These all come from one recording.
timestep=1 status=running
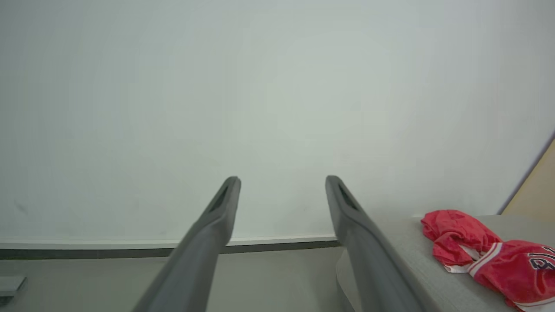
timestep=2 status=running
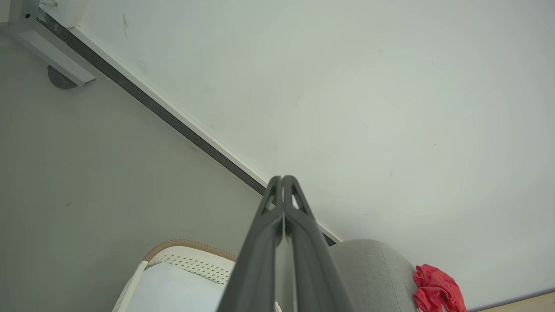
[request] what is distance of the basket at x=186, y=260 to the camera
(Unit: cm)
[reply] 42.2
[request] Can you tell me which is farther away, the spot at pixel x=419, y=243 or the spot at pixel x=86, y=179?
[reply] spot at pixel x=419, y=243
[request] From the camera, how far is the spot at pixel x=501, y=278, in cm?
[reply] 106.5
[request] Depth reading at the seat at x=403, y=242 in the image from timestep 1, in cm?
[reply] 52.3
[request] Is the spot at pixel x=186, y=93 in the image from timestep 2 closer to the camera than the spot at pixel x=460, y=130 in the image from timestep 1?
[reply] Yep
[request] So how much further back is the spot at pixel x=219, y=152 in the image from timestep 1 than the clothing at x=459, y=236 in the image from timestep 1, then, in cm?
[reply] 15.2
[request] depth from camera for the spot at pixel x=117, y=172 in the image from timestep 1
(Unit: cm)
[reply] 53.6
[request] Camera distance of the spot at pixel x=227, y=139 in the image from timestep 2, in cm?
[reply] 72.4
